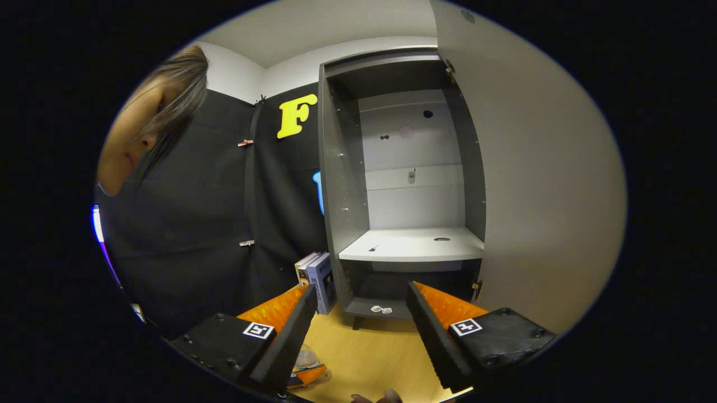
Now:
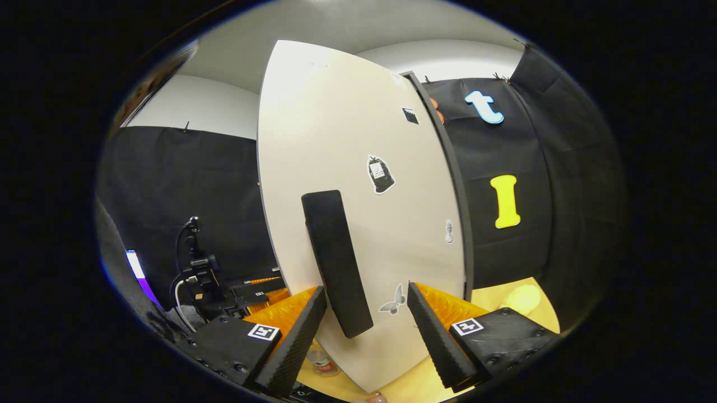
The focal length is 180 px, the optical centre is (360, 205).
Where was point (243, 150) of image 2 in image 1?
[230, 109]
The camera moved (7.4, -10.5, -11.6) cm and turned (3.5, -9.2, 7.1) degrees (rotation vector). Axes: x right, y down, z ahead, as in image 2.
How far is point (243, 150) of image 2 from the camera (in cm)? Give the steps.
Same point in image 1: (230, 109)
Lens distortion: too large to triangulate
Estimated depth: about 109.4 cm
